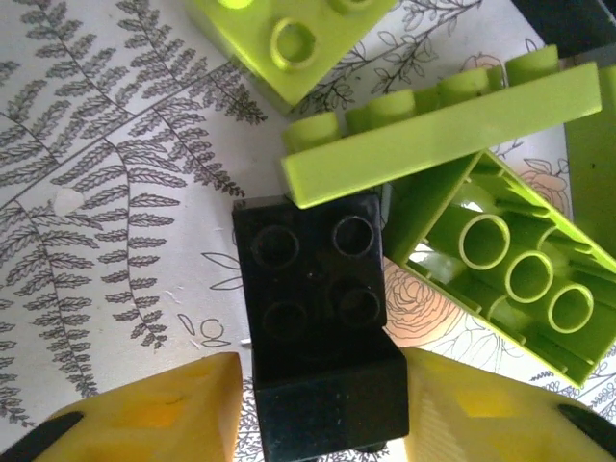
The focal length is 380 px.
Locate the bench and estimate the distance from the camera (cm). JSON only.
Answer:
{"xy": [115, 192], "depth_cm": 9.0}

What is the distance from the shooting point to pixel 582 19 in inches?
3.49

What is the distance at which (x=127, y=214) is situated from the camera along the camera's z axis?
91 millimetres

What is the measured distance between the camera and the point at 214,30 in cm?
7.5

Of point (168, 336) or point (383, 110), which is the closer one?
point (383, 110)

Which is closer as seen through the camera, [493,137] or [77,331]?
[493,137]

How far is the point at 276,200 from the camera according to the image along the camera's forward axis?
0.08 m

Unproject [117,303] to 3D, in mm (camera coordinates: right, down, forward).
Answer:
(-49, 18, 95)

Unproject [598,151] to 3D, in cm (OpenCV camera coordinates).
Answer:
(7.7, -2.1, 9.9)

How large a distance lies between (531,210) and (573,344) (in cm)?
4.2

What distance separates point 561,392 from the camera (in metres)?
0.12

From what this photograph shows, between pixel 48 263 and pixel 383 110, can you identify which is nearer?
pixel 383 110

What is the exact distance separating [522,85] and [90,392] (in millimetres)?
123

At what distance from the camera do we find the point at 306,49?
73 millimetres

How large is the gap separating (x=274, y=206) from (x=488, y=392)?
0.178 feet

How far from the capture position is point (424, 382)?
0.07 metres

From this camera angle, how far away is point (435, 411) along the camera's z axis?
64 millimetres

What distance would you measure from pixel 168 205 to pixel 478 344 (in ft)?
0.33
